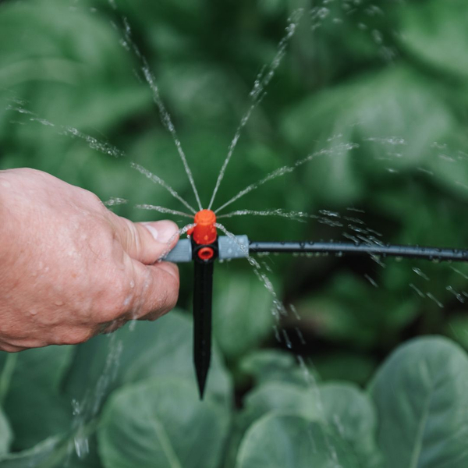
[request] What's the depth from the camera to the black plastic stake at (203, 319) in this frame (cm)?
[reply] 48.5 cm
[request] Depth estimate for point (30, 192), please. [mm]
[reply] 431 mm
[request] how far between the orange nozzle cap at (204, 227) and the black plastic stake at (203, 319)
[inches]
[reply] 2.3 in
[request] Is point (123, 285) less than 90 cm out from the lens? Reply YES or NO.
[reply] YES
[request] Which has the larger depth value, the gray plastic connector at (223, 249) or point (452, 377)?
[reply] point (452, 377)
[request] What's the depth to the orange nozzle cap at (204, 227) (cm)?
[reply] 45.6 cm
